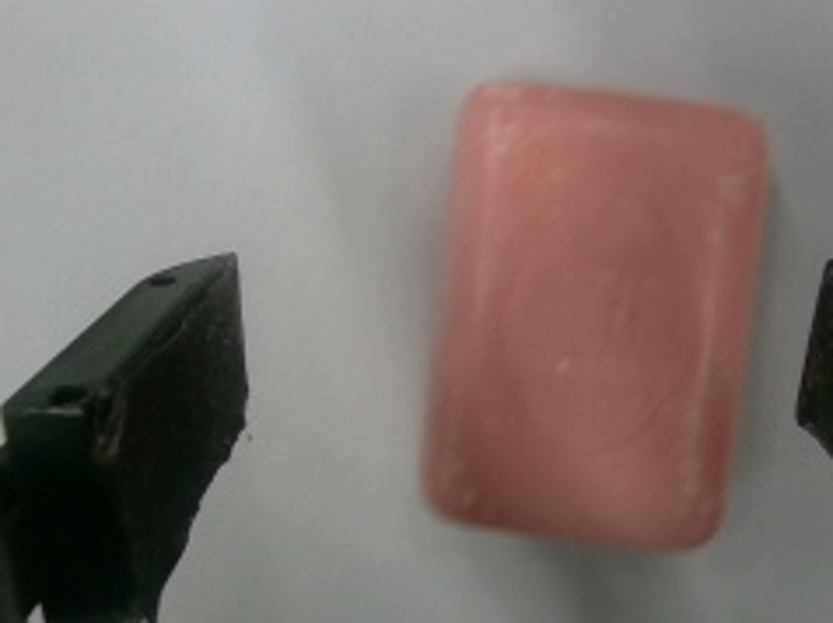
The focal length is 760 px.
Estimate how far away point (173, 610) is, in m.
0.158
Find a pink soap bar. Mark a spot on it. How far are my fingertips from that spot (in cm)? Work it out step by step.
Where the fingertips would meet: pixel (506, 313), depth ≈ 11.2 cm
Pink soap bar: pixel (596, 358), depth ≈ 12.4 cm
Ahead = object depth - fingertip depth = 12.4 - 11.2 = 1.2 cm
Right of the fingertips ≈ 1.6 cm
Down from the fingertips ≈ 0.8 cm
Total distance = √(ahead² + right² + down²) = √(1.2² + 1.6² + 0.8²) = 2.2 cm
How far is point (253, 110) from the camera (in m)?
0.153
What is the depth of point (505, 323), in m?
0.125
